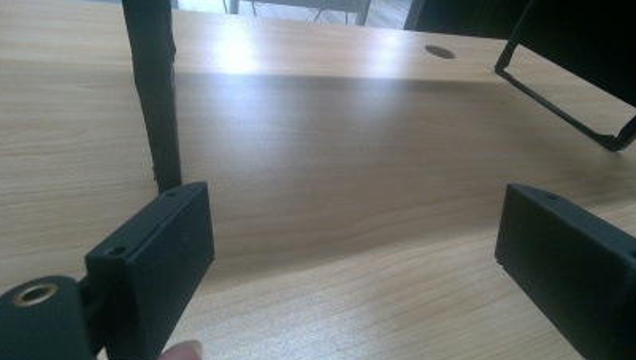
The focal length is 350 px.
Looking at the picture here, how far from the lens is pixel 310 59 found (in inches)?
12.18

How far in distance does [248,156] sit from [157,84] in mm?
78

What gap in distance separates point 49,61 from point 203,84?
98mm

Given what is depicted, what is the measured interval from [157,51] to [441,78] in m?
0.289

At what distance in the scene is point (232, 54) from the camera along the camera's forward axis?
28.7cm

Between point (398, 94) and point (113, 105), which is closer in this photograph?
point (113, 105)

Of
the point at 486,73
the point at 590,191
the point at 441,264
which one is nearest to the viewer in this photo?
the point at 441,264

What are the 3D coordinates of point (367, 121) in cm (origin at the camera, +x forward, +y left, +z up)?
(24.3, -3.5, 4.1)

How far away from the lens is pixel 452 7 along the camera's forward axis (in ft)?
4.843

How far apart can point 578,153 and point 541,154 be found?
41 mm

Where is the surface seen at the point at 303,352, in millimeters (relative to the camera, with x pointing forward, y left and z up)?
(117, 5, -59)

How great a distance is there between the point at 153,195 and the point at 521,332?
0.549ft

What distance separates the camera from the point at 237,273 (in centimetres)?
13.5

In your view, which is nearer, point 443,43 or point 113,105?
point 113,105

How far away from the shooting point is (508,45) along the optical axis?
368mm

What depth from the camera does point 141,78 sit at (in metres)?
0.112

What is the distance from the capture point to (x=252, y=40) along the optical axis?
0.319m

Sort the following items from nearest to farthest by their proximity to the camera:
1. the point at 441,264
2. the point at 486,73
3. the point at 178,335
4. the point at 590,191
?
the point at 178,335 < the point at 441,264 < the point at 590,191 < the point at 486,73

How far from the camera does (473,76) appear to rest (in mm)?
353

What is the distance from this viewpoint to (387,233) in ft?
0.541

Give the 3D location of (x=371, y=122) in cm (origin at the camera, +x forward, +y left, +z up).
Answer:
(24.3, -3.8, 4.0)

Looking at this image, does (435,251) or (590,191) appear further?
(590,191)

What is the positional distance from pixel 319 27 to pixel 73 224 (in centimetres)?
32.3
